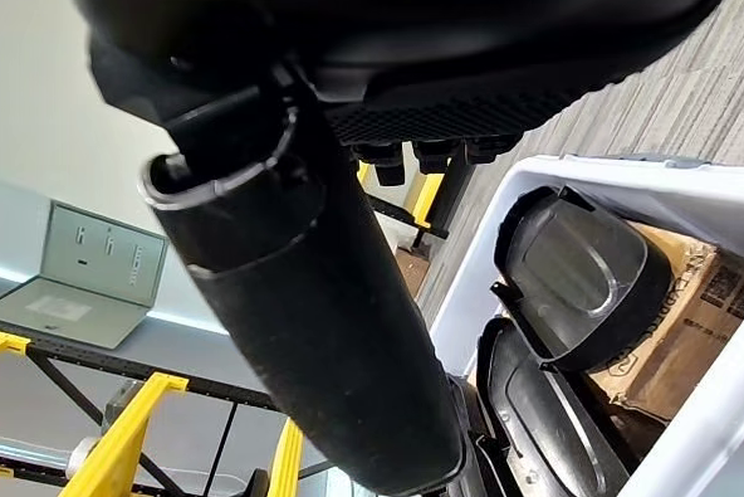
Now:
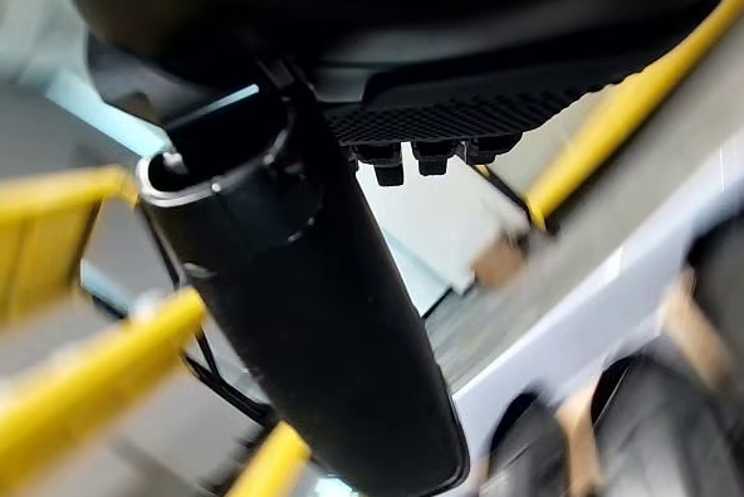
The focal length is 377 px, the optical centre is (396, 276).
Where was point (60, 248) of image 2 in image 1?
out of view
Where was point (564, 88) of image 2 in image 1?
on the gripper
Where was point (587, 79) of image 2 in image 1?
on the gripper
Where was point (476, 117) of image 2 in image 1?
on the gripper
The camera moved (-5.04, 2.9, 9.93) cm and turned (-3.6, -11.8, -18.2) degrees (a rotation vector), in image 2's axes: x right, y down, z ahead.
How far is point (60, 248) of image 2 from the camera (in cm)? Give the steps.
Match in image 1: out of view, so can't triangulate
Estimated depth ≈ 86.1 cm
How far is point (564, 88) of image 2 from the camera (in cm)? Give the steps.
Match in image 1: it moves with the camera, so can't triangulate
Estimated depth ≈ 6.0 cm
